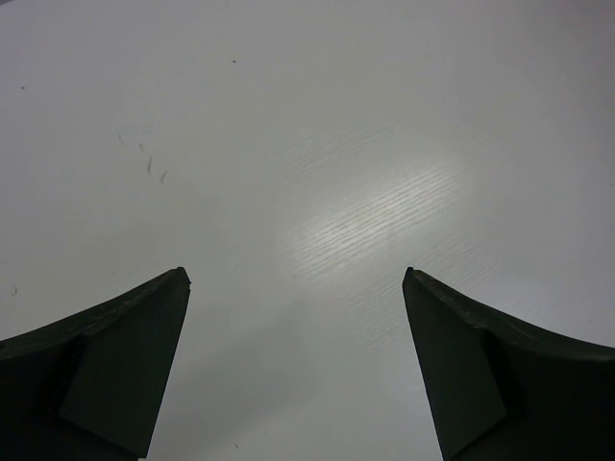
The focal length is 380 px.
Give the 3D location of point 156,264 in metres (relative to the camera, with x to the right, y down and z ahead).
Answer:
(-0.146, 0.032, 0.352)

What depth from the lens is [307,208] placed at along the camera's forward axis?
37.5cm

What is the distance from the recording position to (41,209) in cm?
34.8

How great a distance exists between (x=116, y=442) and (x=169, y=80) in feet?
1.188

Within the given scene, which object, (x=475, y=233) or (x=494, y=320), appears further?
(x=475, y=233)

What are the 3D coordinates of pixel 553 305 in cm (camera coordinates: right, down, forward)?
(25.1, 7.8, 38.7)

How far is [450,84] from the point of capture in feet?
1.345

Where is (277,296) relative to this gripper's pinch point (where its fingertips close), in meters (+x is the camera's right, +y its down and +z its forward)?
(-0.026, 0.044, 0.211)

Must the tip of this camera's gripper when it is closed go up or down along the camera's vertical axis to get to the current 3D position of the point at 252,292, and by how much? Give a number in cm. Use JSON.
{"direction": "down", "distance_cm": 4.0}

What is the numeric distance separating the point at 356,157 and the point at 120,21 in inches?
10.96

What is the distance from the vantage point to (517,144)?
40.9cm

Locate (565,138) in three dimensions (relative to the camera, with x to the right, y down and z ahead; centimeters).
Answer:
(28.4, -10.3, 41.6)

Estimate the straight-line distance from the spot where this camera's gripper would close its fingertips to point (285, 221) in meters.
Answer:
0.224

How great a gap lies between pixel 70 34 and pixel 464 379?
18.14 inches

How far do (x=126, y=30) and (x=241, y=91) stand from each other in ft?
0.437

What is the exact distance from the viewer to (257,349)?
351 mm

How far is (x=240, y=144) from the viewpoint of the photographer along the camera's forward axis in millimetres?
377

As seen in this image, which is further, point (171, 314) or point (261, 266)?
point (261, 266)

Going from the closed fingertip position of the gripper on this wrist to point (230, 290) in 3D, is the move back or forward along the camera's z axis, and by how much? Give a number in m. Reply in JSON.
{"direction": "forward", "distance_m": 0.207}

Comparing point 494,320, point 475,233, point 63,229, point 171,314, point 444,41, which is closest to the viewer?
point 494,320

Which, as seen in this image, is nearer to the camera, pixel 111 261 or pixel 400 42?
pixel 111 261

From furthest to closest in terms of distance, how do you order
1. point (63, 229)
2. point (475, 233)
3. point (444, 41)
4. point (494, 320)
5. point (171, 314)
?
point (444, 41) > point (475, 233) > point (63, 229) > point (171, 314) > point (494, 320)

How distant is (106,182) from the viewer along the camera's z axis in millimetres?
358

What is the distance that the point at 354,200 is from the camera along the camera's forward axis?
0.381m

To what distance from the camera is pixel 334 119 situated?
390 mm

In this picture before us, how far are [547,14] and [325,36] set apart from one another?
26.6 centimetres

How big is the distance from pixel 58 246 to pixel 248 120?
0.706ft
